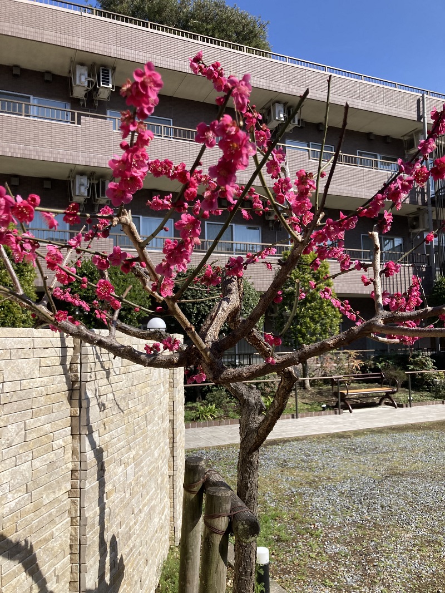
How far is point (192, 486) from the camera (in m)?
3.508
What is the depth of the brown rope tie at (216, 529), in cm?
301.0
